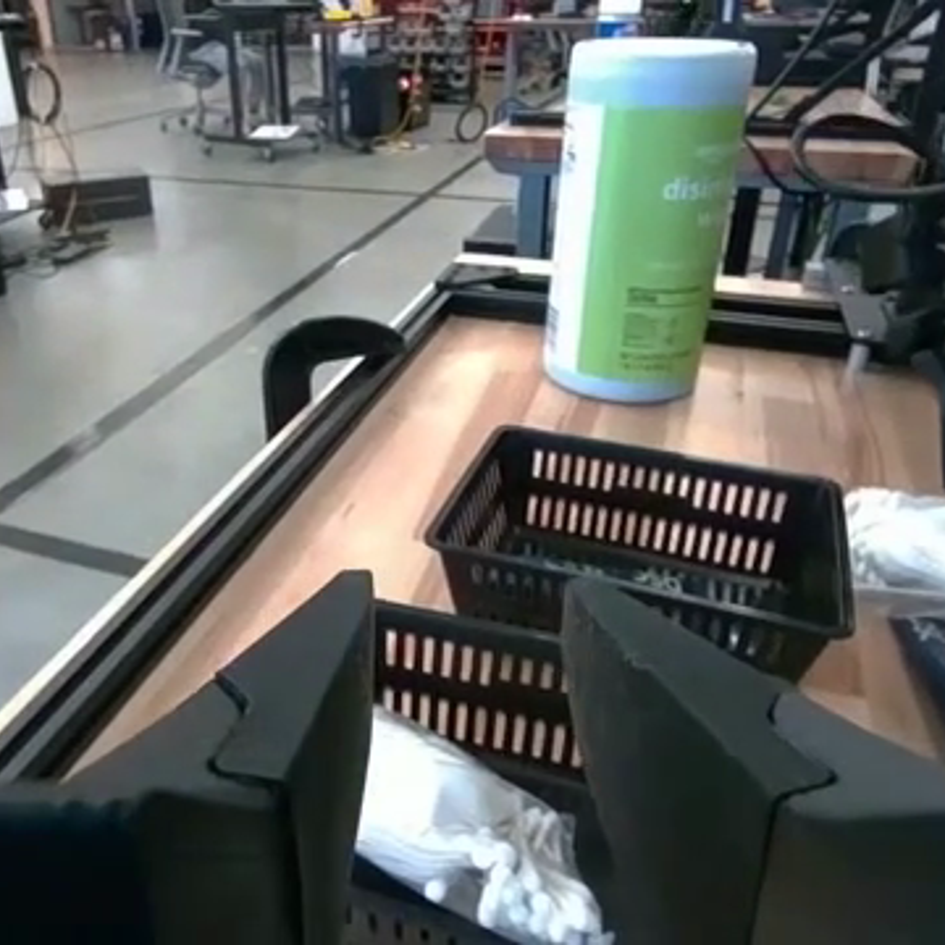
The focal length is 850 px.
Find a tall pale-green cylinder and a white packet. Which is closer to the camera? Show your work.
Tall pale-green cylinder: pixel (657, 90), depth ≈ 48.2 cm
White packet: pixel (465, 838), depth ≈ 20.7 cm
Depths: 20.7 < 48.2
Closer: white packet
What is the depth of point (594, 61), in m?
0.498
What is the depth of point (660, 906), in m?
0.078
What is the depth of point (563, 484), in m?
0.421
